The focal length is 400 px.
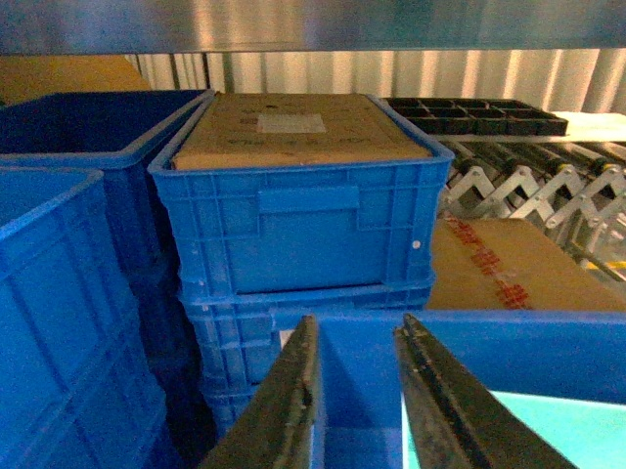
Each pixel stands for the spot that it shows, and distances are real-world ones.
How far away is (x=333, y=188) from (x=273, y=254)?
0.351ft

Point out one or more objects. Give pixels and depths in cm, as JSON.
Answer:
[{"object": "tub", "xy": [548, 430], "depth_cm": 39.2}, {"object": "cardboard box", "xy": [294, 132], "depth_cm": 56.3}]

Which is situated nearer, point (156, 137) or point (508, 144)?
point (156, 137)

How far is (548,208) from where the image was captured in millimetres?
1006

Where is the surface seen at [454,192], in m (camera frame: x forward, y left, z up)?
(0.973, -0.323, 0.125)

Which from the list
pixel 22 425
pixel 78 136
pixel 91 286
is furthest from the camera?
pixel 78 136

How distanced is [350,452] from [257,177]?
327 mm

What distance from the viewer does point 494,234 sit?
2.961 feet

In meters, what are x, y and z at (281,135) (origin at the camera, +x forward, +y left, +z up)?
(0.544, 0.057, 0.149)

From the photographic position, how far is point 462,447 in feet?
0.223

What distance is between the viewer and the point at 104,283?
0.401m

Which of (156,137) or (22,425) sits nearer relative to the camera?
(22,425)

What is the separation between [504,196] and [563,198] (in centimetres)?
16.2

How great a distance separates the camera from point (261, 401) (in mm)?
71

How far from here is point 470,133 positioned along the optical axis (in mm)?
1066

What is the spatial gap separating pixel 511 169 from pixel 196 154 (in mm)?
820

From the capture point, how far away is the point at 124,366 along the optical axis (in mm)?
440

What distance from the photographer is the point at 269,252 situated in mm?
460
